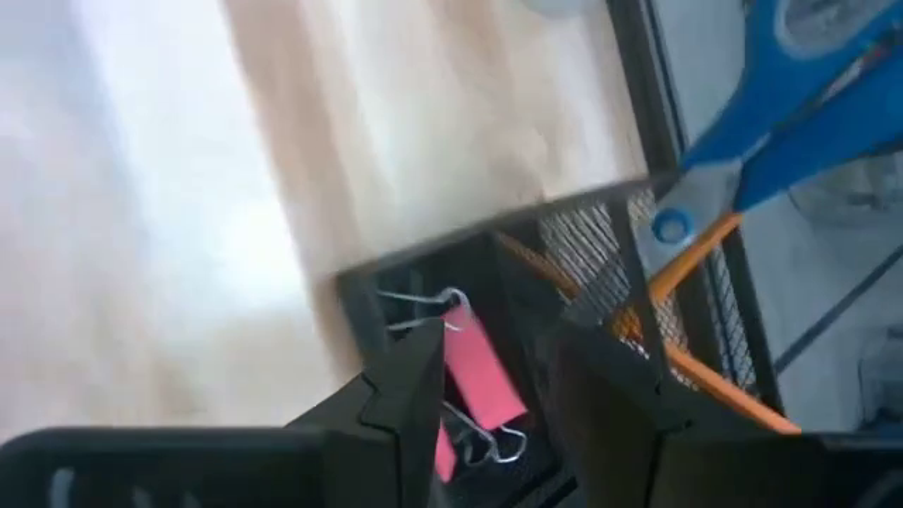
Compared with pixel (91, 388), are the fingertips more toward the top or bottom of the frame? Top
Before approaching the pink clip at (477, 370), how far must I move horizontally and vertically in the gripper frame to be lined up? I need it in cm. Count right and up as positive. -0.1, -4.8
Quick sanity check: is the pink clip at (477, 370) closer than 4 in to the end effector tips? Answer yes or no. Yes
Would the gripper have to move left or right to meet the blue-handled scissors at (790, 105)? right
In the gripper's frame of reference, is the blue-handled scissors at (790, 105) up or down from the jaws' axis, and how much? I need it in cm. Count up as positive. 5.1
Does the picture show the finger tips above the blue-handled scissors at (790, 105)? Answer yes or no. No
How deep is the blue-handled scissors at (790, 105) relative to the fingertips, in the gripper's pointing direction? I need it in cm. 2.7
